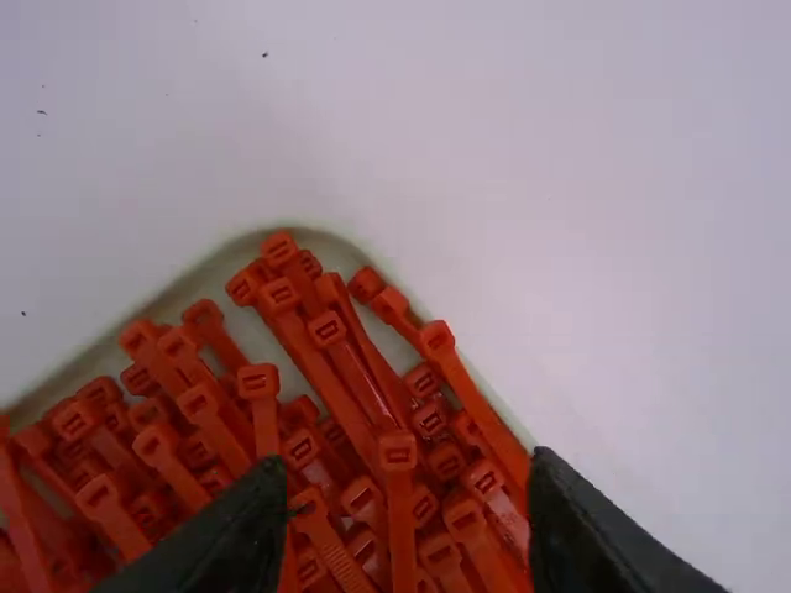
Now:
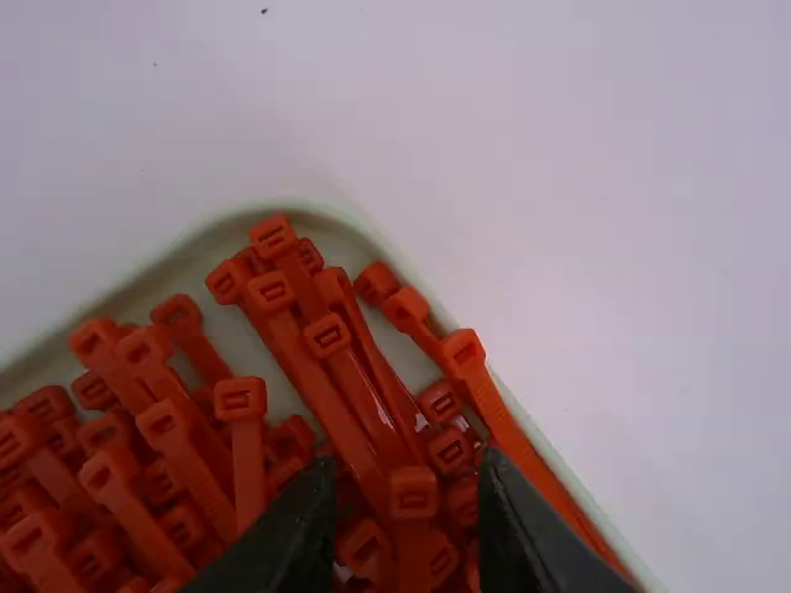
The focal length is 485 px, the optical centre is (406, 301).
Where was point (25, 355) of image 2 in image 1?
[83, 352]
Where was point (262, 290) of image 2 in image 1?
[272, 294]
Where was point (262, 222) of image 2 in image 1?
[270, 238]
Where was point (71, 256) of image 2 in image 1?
[111, 270]
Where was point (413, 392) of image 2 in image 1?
[399, 373]
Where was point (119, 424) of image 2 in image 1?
[159, 406]
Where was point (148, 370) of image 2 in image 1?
[183, 360]
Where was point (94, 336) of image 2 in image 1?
[139, 335]
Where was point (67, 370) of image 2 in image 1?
[116, 363]
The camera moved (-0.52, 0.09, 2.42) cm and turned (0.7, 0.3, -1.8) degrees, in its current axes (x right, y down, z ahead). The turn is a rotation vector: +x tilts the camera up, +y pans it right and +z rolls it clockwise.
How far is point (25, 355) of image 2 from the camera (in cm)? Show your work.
Match in image 1: (83, 352)
Lens distortion: small
With the camera's turn undone = (83, 352) rotated by (-0.7, -0.3, 1.8) degrees = (77, 348)
Shift in x = 77 - 25 = 52 px
Pixels from centre = 77 - 406 = -329 px
Depth = (focal length · move right - pixels from centre · move ahead) / shift = (485 · (-0.52) - (-329) · 2.42) / 52 = (-252.2 - (-796.18)) / 52 = 543.98 / 52 = 10.5 cm
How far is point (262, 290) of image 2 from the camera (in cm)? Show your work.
Match in image 1: (272, 294)
Lens distortion: small
With the camera's turn undone = (272, 294) rotated by (-0.7, -0.3, 1.8) degrees = (269, 296)
Shift in x = 269 - 262 = 7 px, too small to triangulate
Depth ≈ 10.6 cm
